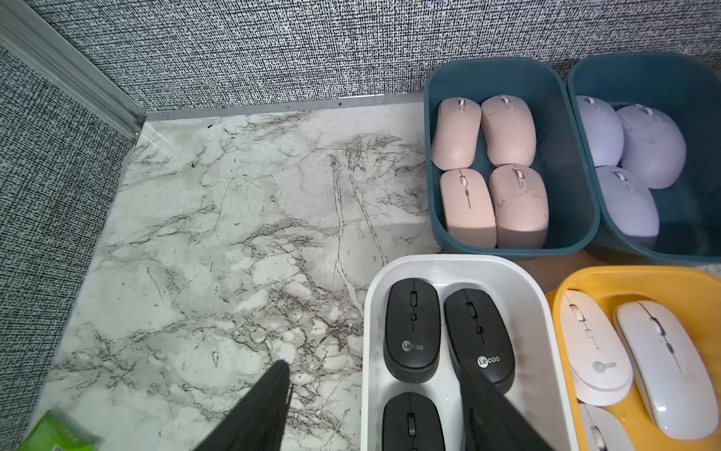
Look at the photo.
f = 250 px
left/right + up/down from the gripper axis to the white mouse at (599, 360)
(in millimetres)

It's 211 mm right and 115 mm down in the gripper's frame.

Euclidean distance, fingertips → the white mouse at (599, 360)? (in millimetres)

Close to 257 mm.

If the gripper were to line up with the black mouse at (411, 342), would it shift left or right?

Right.

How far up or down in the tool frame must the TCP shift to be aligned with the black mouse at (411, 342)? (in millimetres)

Shift 110 mm down.

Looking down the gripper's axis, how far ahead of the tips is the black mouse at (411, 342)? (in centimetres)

Roughly 10.7 cm.

